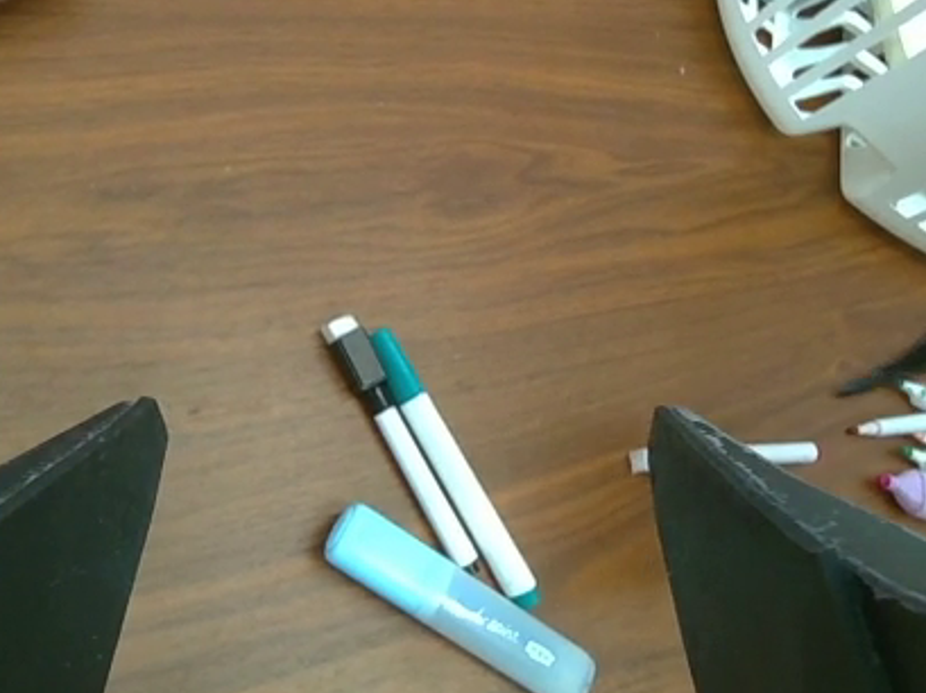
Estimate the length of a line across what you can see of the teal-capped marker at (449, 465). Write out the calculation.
Actual span ≈ 12.4 cm
Opposite edges: (373, 332), (532, 609)
Span in the image = √((532 - 373)² + (609 - 332)²) = 319 px
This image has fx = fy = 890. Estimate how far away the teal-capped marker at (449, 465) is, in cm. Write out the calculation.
Distance = focal length · actual span / span in the image = 890 · 12.4 / 319 = 34.6 cm
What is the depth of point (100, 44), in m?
0.347
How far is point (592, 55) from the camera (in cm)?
46.4
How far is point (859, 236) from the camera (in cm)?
51.1
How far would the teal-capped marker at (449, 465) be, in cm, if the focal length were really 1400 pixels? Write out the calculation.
Distance = focal length · actual span / span in the image = 1400 · 12.4 / 319 = 54.4 cm
